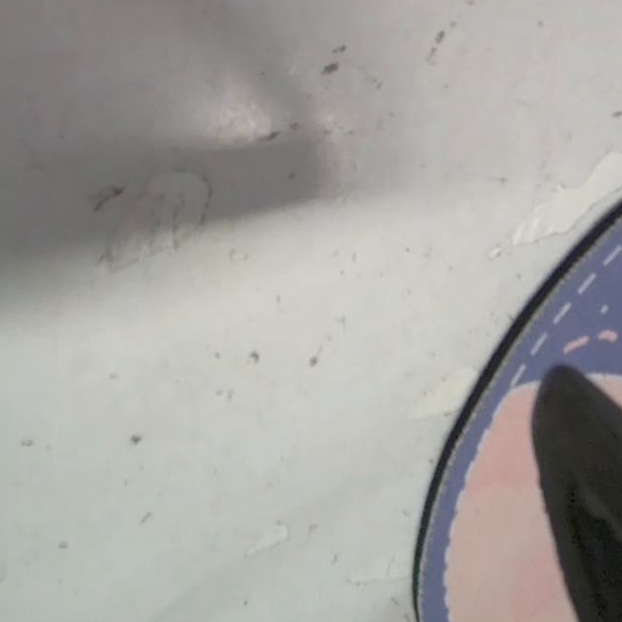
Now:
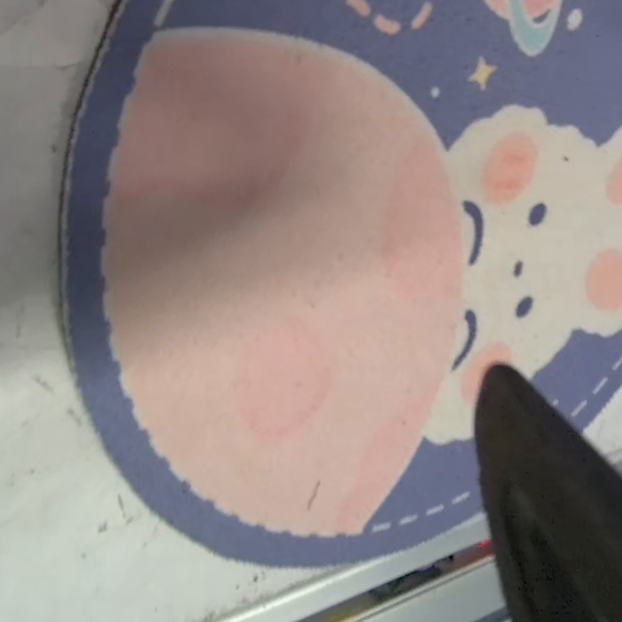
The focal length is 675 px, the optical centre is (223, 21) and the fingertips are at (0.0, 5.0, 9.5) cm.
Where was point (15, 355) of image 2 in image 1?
[383, 585]
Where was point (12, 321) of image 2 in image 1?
[386, 565]
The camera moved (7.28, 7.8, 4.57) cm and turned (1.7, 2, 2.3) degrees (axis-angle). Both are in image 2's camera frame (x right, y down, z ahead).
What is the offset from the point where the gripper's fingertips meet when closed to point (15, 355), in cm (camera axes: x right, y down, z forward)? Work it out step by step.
In image 1: (383, 585)
Lens distortion: small
Without the rotation = (383, 585) rotated by (-1.7, -2, -2.3) degrees = (385, 608)
Parallax in x = 385 - 15 = 370 px
Pixels from centre = 385 - 223 = 162 px
Depth = (focal length * move right - pixels from centre * move ahead) / parallax = (675 * 7.28 - 162 * 4.57) / 370 = (4914 - 740.34) / 370 = 4173.66 / 370 = 11.3 cm
Right of the camera ~ -3.5 cm
Down from the camera ~ 5.2 cm
Offset = (right, down, depth) - fingertips = (-3.5, 5.2, 11.3) - (0.0, 5.0, 9.5) = (-3.5, 0.2, 1.8) cm
Between the fingers? no
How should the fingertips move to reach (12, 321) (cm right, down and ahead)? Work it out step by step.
In image 1: (386, 565)
Lens distortion: small
Without the rotation = (386, 565) rotated by (-1.7, -2, -2.3) degrees = (387, 587)
Parallax in x = 387 - 12 = 375 px
Pixels from centre = 387 - 223 = 164 px
Depth = (focal length * move right - pixels from centre * move ahead) / parallax = (675 * 7.28 - 164 * 4.57) / 375 = (4914 - 749.48) / 375 = 4164.52 / 375 = 11.1 cm
Right of the camera ~ -3.5 cm
Down from the camera ~ 4.6 cm
Offset = (right, down, depth) - fingertips = (-3.5, 4.6, 11.1) - (0.0, 5.0, 9.5) = (-3.5, -0.4, 1.6) cm
Between the fingers? no
